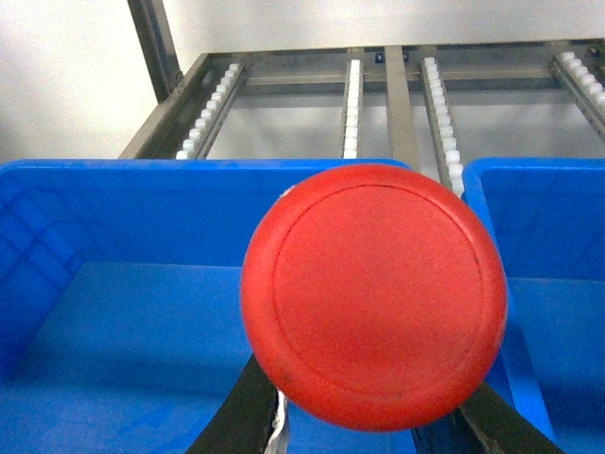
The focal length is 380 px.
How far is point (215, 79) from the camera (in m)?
0.951
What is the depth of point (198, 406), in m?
0.372
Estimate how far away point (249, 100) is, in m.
1.011
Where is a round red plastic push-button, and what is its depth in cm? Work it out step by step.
Position in the image: (374, 288)
Opposite edges: (374, 165), (374, 429)
Span in the image = 429 − 165 = 264 px
Actual span ≈ 4.4 cm
Distance from the camera = focal length × actual span / span in the image = 380 × 4.4 / 264 = 6.3 cm
